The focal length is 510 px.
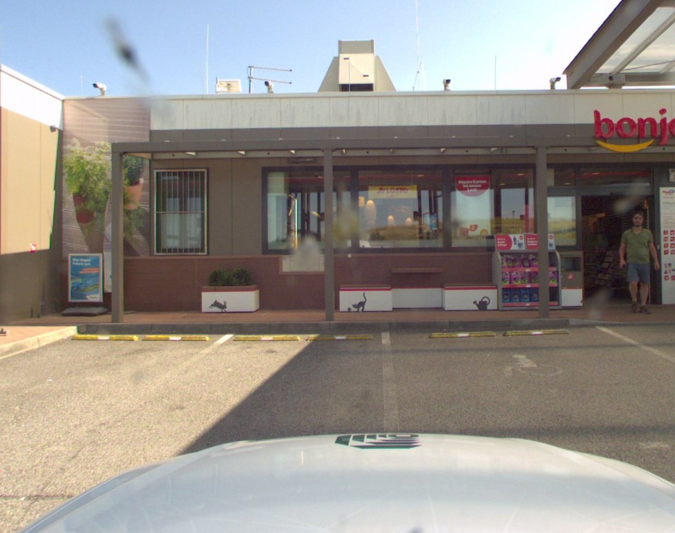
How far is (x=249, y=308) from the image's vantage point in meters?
10.00

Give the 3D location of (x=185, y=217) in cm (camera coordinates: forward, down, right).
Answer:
(1060, -99, -307)

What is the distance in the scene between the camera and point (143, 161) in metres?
10.6

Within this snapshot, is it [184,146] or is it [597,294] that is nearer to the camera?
[184,146]

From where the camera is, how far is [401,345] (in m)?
7.42

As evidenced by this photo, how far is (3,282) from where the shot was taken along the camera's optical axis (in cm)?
913

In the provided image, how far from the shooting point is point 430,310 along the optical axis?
9.62 m

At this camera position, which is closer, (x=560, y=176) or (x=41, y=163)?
(x=41, y=163)

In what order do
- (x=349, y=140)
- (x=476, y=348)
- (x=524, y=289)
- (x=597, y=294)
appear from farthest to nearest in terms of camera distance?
(x=597, y=294) → (x=349, y=140) → (x=524, y=289) → (x=476, y=348)

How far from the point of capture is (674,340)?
6.89 meters

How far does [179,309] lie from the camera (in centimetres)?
1058

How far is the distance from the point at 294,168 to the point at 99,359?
5138 millimetres

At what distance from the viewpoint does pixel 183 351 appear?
7.98m

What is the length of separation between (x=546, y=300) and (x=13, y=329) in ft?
30.2

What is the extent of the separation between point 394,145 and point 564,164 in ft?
12.7

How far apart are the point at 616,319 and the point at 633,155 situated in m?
3.67

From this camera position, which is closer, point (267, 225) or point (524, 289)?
point (524, 289)

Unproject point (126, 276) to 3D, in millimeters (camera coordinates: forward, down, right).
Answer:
(10651, 179, -4216)

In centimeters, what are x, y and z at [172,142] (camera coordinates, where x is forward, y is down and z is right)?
(893, -213, -282)

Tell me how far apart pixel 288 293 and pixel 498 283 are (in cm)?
413

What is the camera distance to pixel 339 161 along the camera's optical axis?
1035 cm

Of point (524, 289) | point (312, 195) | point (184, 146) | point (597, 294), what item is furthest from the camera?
point (312, 195)

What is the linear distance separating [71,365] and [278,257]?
4.57 meters
